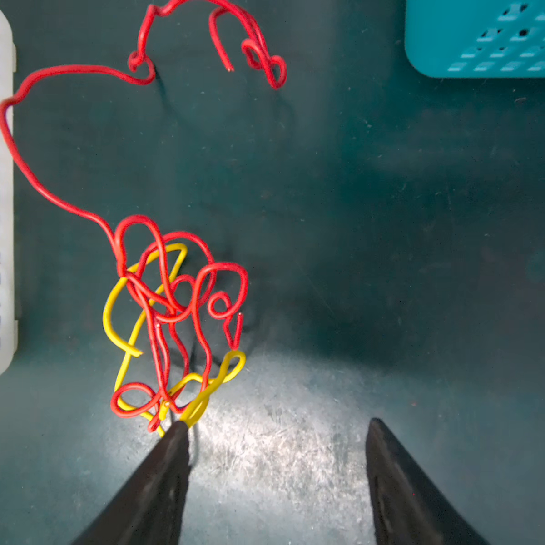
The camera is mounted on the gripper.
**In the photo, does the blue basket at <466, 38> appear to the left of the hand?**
no

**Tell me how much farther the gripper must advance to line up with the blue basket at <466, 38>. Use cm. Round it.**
7 centimetres

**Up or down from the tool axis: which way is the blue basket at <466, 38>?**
up

